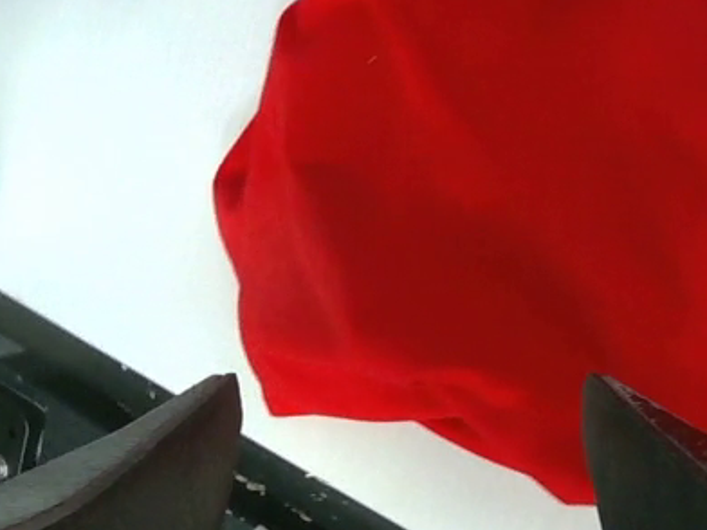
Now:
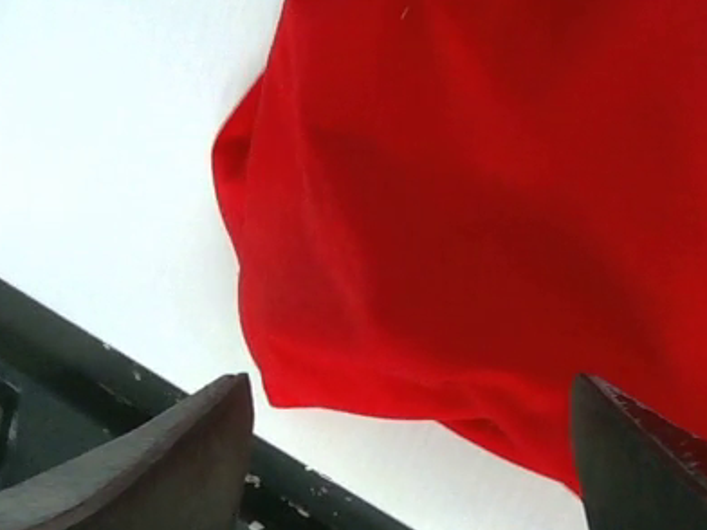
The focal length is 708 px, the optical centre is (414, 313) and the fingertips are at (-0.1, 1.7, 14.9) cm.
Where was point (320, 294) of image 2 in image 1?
[308, 308]
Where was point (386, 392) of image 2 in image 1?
[370, 396]
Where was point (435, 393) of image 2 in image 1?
[409, 394]
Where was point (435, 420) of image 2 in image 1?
[414, 421]
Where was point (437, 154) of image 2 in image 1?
[406, 181]
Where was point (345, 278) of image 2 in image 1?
[328, 294]
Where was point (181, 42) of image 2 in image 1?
[190, 81]
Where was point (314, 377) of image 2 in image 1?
[307, 386]
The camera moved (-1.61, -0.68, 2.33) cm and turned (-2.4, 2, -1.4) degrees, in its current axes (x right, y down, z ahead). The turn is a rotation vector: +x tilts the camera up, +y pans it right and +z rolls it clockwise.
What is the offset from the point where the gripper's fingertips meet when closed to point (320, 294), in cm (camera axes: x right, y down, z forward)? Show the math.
In image 1: (308, 308)
Lens distortion: small
Without the rotation = (308, 308) rotated by (2.4, -2, 1.4) degrees = (283, 275)
Disparity in x = 283 − 320 = -37 px
Pixels from centre = 283 − 414 = -131 px
Depth = (focal length × move right − pixels from centre × move ahead) / disparity = (708 × (-1.61) − (-131) × 2.33) / (-37) = (-1139.88 − (-305.23)) / (-37) = -834.65 / (-37) = 22.6 cm
Right of the camera = (x − centre x) × depth / focal length = (320 − 414) × 22.6 / 708 = -3.0 cm
Down from the camera = (y − centre y) × depth / focal length = (294 − 313) × 22.6 / 708 = -0.6 cm
From the fingertips = (right, down, depth) − fingertips = (-3.0, -0.6, 22.6) − (-0.1, 1.7, 14.9) = (-2.9, -2.3, 7.7) cm
Between the fingers? no
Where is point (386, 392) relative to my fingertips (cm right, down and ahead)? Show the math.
In image 1: (370, 396)
Lens distortion: small
Without the rotation = (370, 396) rotated by (2.4, -2, 1.4) degrees = (344, 365)
Disparity in x = 344 − 386 = -42 px
Pixels from centre = 344 − 414 = -70 px
Depth = (focal length × move right − pixels from centre × move ahead) / disparity = (708 × (-1.61) − (-70) × 2.33) / (-42) = (-1139.88 − (-163.1)) / (-42) = -976.78 / (-42) = 23.3 cm
Right of the camera = (x − centre x) × depth / focal length = (386 − 414) × 23.3 / 708 = -0.9 cm
Down from the camera = (y − centre y) × depth / focal length = (392 − 313) × 23.3 / 708 = 2.6 cm
From the fingertips = (right, down, depth) − fingertips = (-0.9, 2.6, 23.3) − (-0.1, 1.7, 14.9) = (-0.8, 0.9, 8.4) cm
Between the fingers? no
